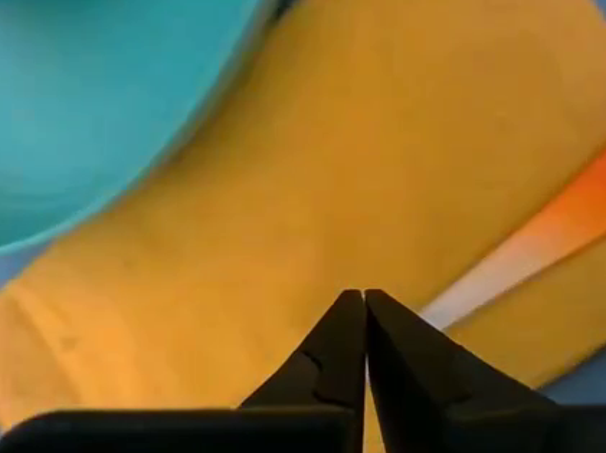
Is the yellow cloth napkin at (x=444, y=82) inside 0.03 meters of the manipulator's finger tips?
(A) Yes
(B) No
(B)

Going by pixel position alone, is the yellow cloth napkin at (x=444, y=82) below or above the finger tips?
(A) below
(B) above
(B)

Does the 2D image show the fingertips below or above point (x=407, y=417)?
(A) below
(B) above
(B)

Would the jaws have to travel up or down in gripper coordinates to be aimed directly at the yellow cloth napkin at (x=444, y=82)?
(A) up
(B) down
(A)

